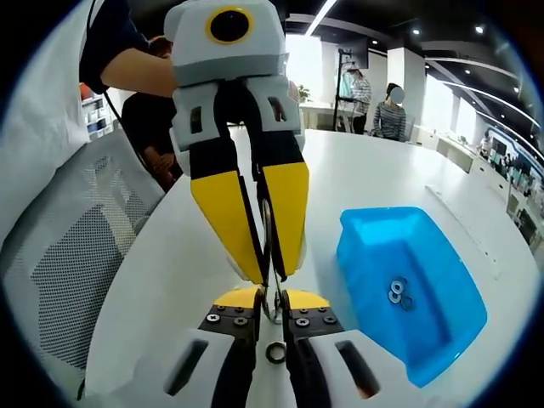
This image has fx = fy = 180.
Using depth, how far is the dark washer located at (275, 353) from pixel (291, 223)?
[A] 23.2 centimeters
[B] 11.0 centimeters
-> [B] 11.0 centimeters
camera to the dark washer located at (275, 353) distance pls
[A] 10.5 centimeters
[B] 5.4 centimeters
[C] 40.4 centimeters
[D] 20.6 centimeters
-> [A] 10.5 centimeters
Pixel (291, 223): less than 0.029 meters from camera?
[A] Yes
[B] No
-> [B] No
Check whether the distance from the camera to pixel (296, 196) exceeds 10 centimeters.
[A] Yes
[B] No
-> [B] No
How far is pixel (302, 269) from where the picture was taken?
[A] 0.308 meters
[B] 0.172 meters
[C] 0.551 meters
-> [B] 0.172 meters
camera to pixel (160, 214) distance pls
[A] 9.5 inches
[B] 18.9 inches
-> [A] 9.5 inches
